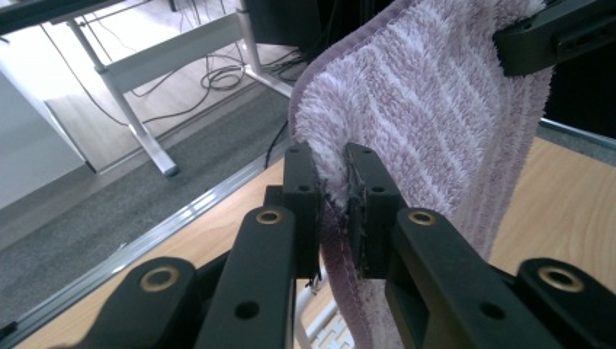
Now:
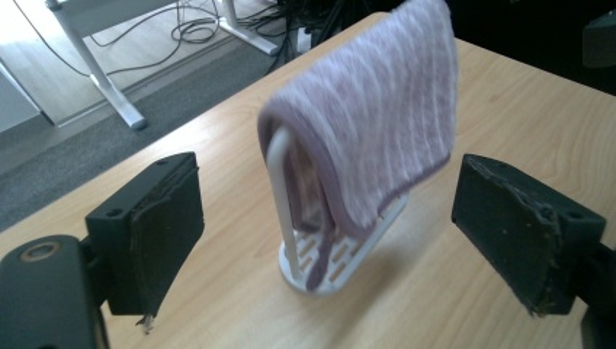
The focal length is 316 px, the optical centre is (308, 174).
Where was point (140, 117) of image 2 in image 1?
[172, 163]
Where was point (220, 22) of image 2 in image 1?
[245, 69]
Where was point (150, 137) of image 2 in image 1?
[181, 183]
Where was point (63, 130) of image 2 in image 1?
[103, 177]
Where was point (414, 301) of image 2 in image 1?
out of view
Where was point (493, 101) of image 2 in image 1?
hidden
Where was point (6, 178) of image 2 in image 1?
[54, 224]
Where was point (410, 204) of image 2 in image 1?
hidden
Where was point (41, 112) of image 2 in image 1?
[86, 162]
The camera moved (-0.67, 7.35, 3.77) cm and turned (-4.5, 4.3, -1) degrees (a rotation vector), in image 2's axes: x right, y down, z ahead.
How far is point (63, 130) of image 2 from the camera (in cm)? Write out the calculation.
In image 1: (103, 177)
Lens distortion: small
With the camera's turn undone = (103, 177) rotated by (4.5, -4.3, 1) degrees = (67, 148)
Shift in y = 148 - 130 = 18 px
Pixels from centre = 148 - 174 = -26 px
Depth = (focal length * move down - pixels from centre * move ahead) / shift = (316 * 7.35 - (-26) * 3.77) / 18 = (2322.6 - (-98.02)) / 18 = 2420.62 / 18 = 134.5 cm
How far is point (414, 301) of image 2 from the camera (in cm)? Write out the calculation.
In image 1: out of view, so can't triangulate
Depth by eye: about 27.0 cm
